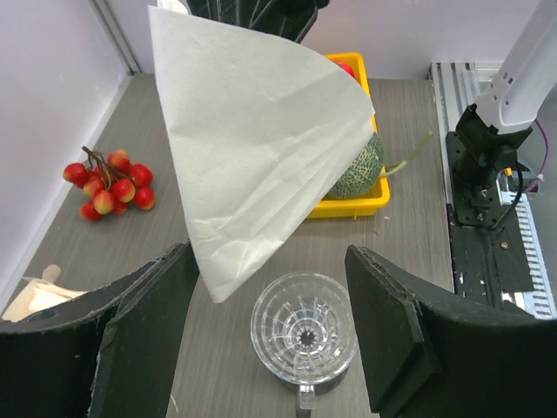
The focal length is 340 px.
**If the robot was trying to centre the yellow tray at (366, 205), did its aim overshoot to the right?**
no

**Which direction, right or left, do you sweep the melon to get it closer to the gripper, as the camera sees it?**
left

